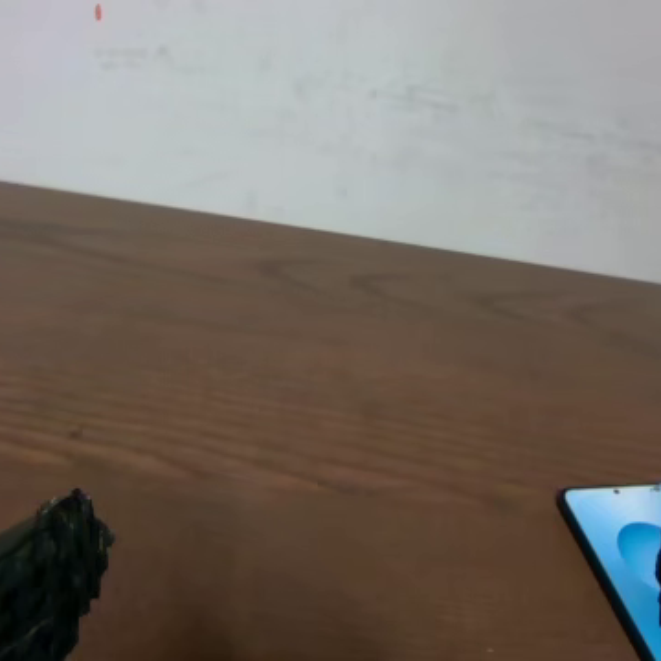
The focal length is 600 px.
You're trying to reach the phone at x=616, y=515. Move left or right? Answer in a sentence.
Relative to the gripper, the phone at x=616, y=515 is on the right.

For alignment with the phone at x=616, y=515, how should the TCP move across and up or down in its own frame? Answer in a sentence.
Aligning the claw with the phone at x=616, y=515 in gripper coordinates takes 5.3 in to the right and 6.7 in down.

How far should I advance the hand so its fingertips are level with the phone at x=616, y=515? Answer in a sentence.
The along-axis distance from the fingertips to the phone at x=616, y=515 works out to 7.4 in.

